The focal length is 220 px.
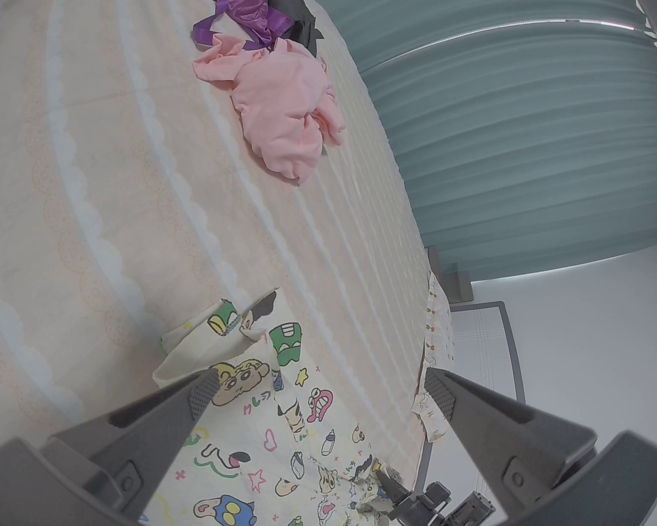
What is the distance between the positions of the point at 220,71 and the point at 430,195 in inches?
56.96

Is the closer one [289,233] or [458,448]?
[289,233]

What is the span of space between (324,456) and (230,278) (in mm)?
260

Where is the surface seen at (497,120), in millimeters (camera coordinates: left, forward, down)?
(-988, 949, -828)

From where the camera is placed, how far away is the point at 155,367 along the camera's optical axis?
117 millimetres

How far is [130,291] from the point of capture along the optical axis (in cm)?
11.3

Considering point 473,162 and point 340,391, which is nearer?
point 340,391

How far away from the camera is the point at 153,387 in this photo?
11.1 centimetres

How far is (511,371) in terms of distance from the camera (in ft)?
2.852

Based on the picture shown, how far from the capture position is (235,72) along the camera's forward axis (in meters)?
0.189

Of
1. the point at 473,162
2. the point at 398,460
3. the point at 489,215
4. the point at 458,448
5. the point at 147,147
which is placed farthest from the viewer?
the point at 489,215

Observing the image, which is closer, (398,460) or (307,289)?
(307,289)

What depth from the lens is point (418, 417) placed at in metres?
0.666

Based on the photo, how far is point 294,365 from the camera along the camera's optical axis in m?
0.228

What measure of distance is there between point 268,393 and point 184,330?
0.085 meters

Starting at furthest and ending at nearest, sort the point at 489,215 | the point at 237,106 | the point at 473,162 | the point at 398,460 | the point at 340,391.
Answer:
the point at 489,215, the point at 473,162, the point at 398,460, the point at 340,391, the point at 237,106

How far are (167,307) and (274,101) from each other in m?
0.227

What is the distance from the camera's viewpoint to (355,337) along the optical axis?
0.355 meters

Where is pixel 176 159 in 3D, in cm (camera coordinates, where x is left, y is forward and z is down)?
(12.9, 15.3, -8.9)

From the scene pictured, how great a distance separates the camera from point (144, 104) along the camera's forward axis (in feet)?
0.411

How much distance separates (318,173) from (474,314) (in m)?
1.427

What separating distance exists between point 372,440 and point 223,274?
0.411m

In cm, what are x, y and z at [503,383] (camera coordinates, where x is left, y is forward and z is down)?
(-88.5, 84.1, 59.9)
